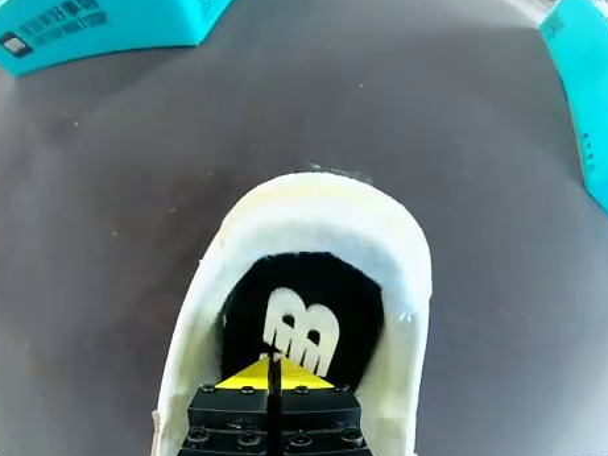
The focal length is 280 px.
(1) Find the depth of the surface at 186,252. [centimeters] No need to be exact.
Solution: It's about 16cm away.
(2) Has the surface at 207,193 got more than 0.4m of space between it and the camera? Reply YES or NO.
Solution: NO
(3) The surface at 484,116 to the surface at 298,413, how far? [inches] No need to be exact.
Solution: About 10in.
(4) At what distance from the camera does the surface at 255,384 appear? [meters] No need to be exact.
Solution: 0.08m from the camera.
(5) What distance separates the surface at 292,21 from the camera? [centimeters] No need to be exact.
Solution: The surface at 292,21 sits about 20cm away.
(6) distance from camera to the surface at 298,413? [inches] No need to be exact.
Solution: About 3in.
